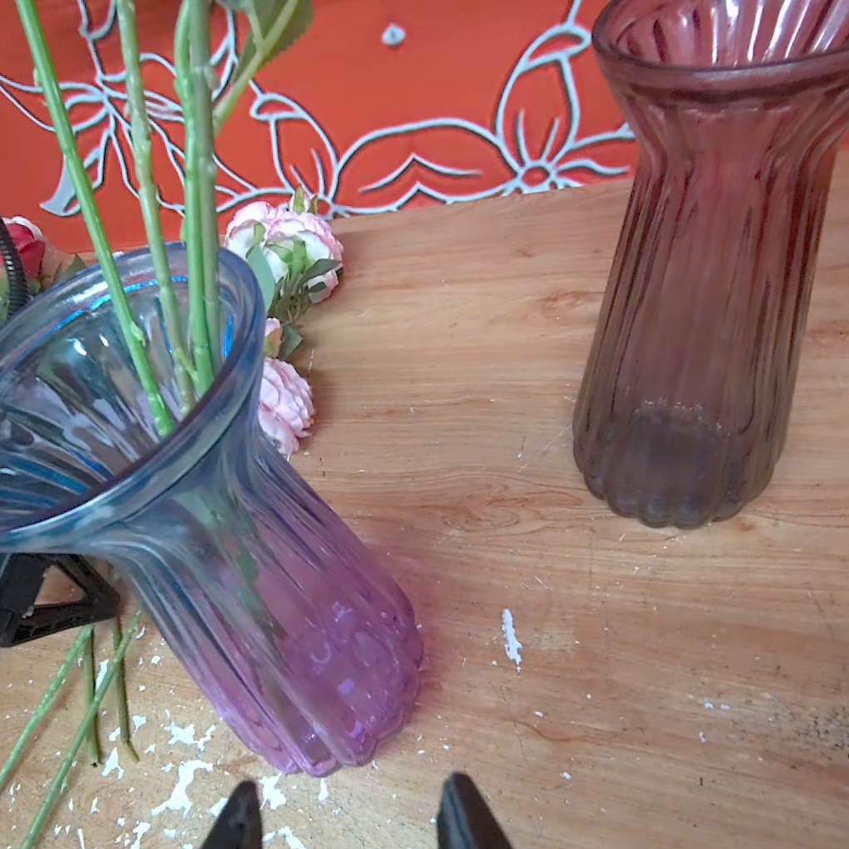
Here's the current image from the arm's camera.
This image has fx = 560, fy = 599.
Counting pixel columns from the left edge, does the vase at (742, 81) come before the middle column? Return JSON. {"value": "no"}
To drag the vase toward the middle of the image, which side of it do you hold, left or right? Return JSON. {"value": "left"}
